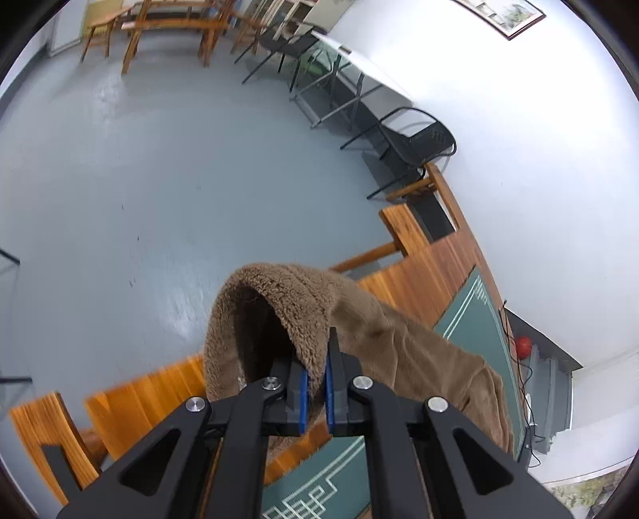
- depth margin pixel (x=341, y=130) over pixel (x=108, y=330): 1.37 m
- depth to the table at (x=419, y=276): 0.44 m
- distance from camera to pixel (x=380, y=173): 2.10 m
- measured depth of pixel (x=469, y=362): 0.38 m
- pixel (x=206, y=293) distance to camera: 0.96 m
